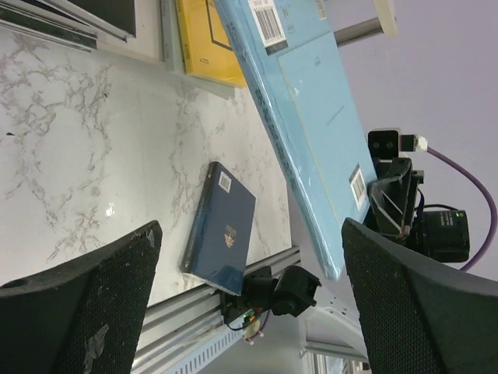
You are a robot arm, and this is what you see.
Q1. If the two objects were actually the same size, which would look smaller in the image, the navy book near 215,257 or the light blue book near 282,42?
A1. The navy book

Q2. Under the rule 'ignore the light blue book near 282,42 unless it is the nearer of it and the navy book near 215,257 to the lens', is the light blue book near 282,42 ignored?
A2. No

